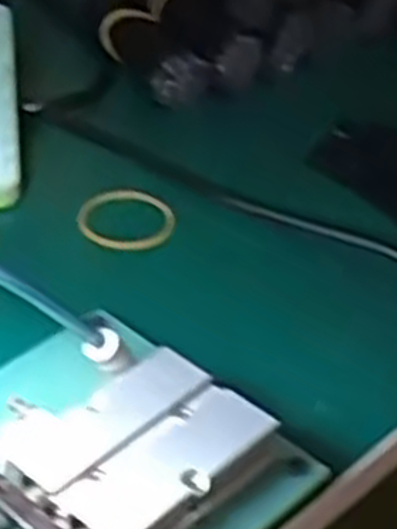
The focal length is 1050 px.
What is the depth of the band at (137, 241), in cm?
49.2
